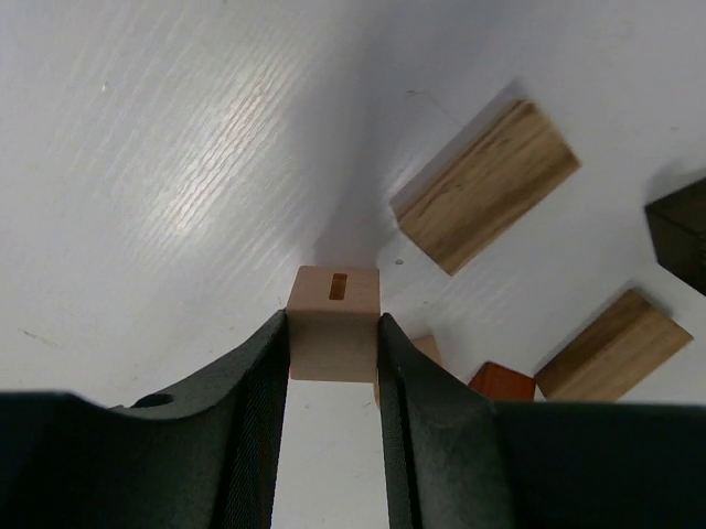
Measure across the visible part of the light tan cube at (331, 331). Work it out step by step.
Actual size ≈ 3.8 cm
Endpoints: (329, 381), (335, 268)
Size in pixels = √((335 - 329)² + (381 - 268)²) = 113 px
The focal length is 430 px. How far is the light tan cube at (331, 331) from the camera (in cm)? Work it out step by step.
Depth = focal length × actual size / size in pixels = 430 × 3.8 / 113 = 14.5 cm
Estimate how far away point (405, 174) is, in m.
0.158
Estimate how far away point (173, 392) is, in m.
0.079
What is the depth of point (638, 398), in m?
0.212
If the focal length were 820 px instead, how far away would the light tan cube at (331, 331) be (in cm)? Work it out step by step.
Depth = focal length × actual size / size in pixels = 820 × 3.8 / 113 = 27.6 cm
